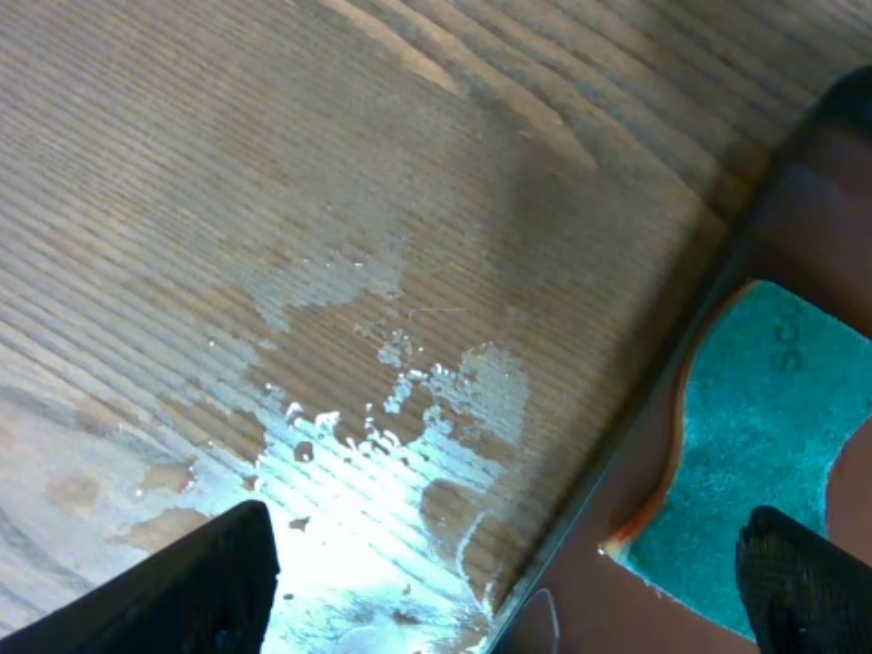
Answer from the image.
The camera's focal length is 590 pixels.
Lateral shift needed to align the end effector with the green sponge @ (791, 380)? Measure in centimeters.
9.9 centimeters right.
Would the gripper still be short of the green sponge after advancing 4 centimeters in the direction it points?
Yes.
